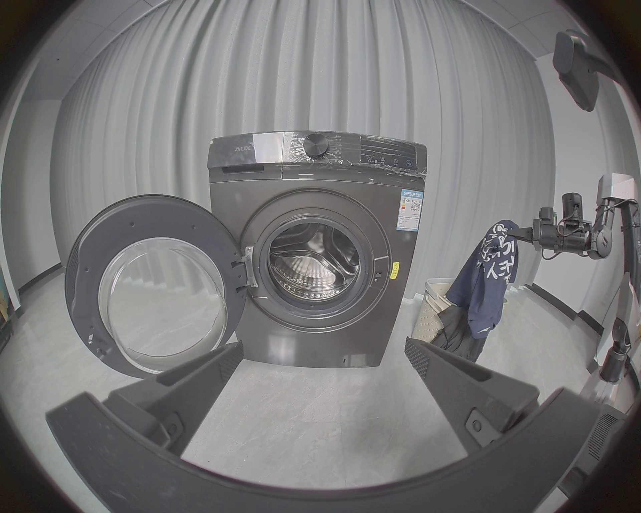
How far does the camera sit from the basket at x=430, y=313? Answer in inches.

It's about 25.3 inches away.

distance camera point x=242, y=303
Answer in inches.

That's 18.6 inches.

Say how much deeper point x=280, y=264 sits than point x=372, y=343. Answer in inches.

About 8.6 inches.

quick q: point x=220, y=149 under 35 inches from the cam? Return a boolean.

true

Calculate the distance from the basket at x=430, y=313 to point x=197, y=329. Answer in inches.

It's about 33.0 inches.

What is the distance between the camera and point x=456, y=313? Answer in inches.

Roughly 19.5 inches.

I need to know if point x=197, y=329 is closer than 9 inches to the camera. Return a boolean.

false

